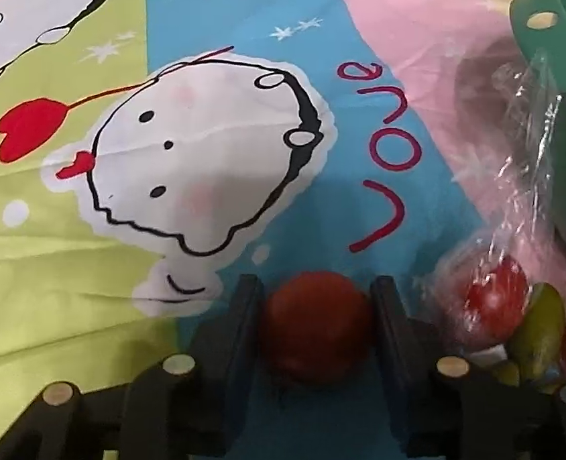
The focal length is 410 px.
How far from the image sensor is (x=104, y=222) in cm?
14.2

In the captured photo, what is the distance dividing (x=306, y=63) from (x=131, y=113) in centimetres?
8.9

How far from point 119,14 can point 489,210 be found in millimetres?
238

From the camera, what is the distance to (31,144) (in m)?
0.161

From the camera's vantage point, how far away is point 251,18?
0.214 meters

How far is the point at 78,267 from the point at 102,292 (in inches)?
0.56

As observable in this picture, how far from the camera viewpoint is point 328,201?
15.0 cm

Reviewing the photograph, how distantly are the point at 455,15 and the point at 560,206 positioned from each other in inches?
6.47

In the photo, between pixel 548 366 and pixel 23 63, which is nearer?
pixel 548 366

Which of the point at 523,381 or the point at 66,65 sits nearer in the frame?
the point at 523,381

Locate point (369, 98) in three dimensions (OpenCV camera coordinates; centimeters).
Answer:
(4.0, -6.1, 18.0)

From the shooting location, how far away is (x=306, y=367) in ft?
0.341

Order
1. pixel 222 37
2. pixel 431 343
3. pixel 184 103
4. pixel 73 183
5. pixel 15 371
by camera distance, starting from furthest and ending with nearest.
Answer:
pixel 222 37, pixel 184 103, pixel 73 183, pixel 15 371, pixel 431 343

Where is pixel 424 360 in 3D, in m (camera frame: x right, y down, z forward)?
(0.030, 0.029, 0.081)

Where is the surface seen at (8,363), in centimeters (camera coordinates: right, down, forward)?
(-9.4, 4.8, 11.2)

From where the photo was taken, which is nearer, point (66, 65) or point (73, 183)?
point (73, 183)

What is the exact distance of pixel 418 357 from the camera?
82 millimetres

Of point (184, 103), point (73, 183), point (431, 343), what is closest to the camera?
point (431, 343)

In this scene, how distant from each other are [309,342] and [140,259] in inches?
2.62

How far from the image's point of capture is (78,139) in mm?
163

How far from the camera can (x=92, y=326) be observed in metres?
0.122

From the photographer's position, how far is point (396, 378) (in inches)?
3.13

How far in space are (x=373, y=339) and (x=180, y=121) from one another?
0.391 feet
